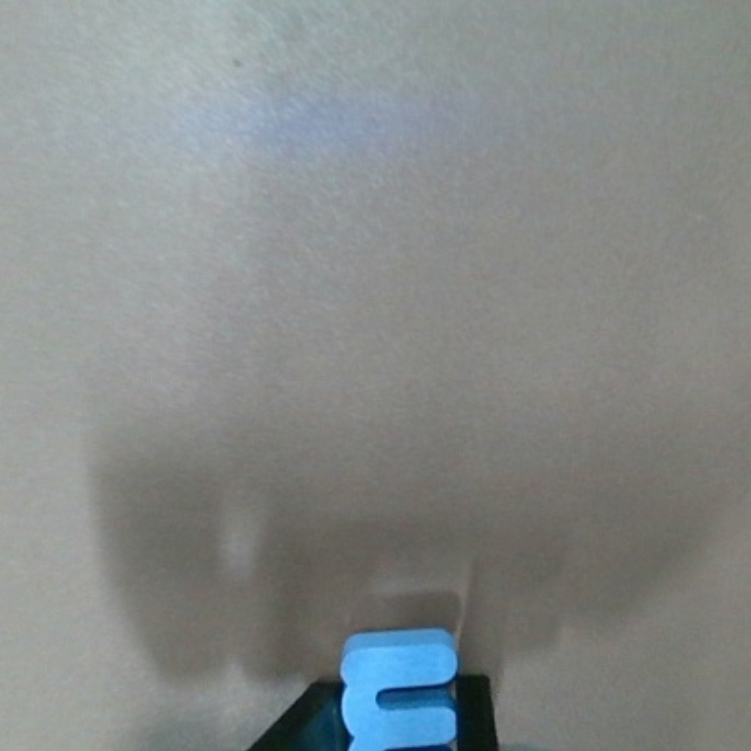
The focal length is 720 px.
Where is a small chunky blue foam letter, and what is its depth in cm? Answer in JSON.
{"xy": [396, 673], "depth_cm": 14.3}
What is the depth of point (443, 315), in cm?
14.7
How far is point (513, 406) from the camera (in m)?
0.153
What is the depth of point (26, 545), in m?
0.148
